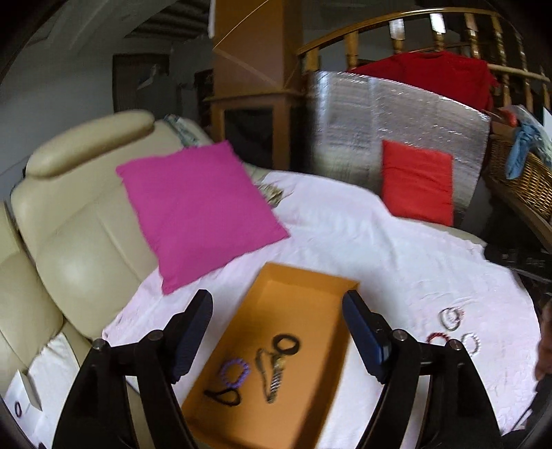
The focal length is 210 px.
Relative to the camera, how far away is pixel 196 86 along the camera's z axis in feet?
12.112

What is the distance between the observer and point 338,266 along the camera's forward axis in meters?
0.519

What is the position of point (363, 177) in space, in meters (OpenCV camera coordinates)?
(0.482, -0.329, 1.063)

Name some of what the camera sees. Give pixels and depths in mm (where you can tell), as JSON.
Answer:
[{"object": "pink cushion", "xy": [199, 214], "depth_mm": 492}, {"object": "white sheet", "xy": [397, 248], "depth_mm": 567}, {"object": "chain", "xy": [272, 376]}, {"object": "tray", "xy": [293, 311], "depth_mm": 408}, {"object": "purple bead bracelet", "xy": [235, 372]}, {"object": "black band", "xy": [287, 344]}]

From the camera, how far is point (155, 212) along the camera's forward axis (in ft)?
1.459

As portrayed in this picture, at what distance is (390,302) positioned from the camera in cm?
41.2

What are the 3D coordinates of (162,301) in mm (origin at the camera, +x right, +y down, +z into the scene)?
(-268, 151, 436)

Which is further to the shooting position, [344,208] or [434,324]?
[344,208]

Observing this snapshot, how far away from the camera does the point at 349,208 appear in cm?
69.7

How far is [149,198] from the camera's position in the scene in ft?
1.462

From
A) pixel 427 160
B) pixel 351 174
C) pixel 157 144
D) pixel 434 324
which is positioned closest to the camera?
pixel 434 324

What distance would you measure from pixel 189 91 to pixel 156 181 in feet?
15.500

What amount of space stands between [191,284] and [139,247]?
0.172 m

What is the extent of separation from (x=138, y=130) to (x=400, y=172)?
110.6cm

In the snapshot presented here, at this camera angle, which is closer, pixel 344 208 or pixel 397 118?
pixel 344 208

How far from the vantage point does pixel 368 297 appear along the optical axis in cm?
42.8

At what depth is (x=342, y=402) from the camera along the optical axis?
25.4 centimetres

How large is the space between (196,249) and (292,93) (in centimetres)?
78.9
